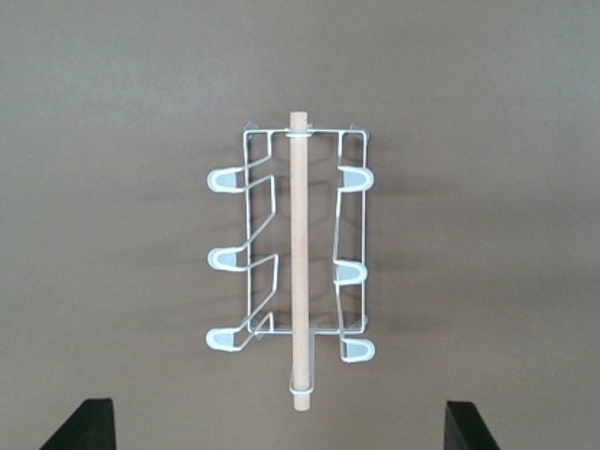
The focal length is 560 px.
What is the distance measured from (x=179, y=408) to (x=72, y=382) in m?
0.131

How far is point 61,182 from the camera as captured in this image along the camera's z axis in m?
0.634

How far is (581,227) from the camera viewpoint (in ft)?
2.013

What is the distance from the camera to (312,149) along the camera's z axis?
2.011 ft

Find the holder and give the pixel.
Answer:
(292,261)

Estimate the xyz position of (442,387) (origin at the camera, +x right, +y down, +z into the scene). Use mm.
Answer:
(167, 191, 652)

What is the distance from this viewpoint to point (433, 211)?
0.619 metres

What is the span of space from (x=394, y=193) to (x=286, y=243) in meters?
0.133

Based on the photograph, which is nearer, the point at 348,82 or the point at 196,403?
the point at 348,82

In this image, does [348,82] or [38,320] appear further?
[38,320]

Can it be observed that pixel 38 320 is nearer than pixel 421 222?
No

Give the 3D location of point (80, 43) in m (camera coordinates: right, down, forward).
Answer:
(-0.238, -0.196, 0.609)

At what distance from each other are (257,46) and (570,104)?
34.3 cm

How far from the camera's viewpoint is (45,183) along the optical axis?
2.084 feet

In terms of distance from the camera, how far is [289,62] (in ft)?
1.972

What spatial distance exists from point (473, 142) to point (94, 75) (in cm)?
42.0

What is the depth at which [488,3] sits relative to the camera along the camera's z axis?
58.1 centimetres

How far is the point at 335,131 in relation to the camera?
608 mm
